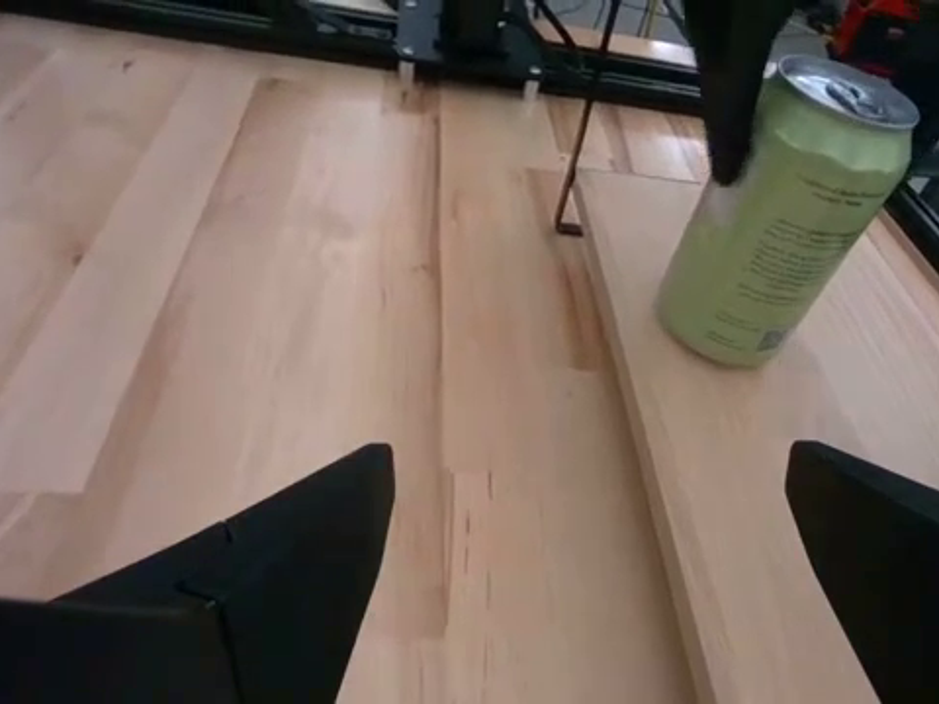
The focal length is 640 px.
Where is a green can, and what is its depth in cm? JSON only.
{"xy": [777, 216], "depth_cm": 23.9}
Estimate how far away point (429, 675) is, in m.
0.222
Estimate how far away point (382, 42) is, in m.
0.529
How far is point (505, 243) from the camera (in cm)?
40.6
